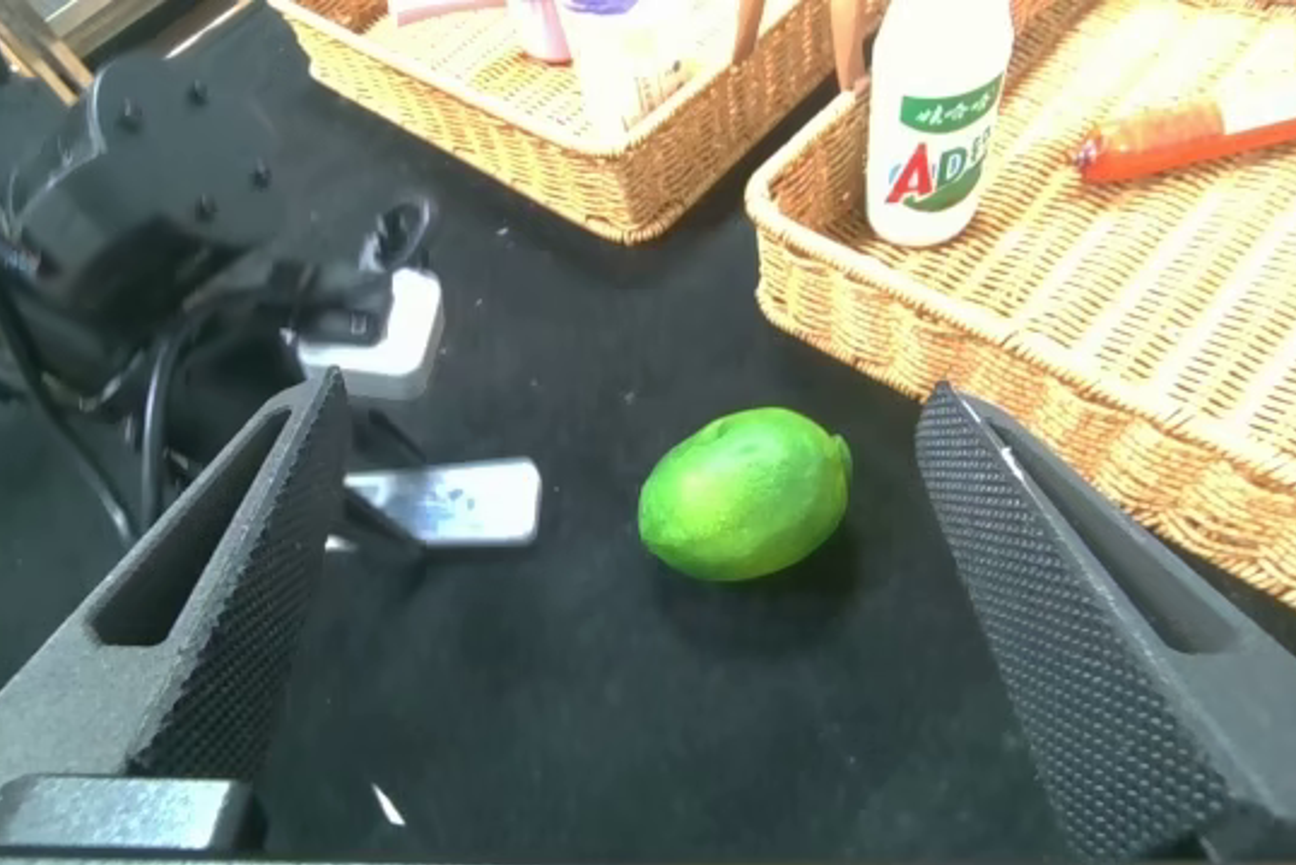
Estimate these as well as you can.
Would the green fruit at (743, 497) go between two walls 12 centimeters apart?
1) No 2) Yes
2
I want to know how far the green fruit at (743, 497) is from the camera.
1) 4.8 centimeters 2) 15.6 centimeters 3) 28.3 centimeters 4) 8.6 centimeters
3
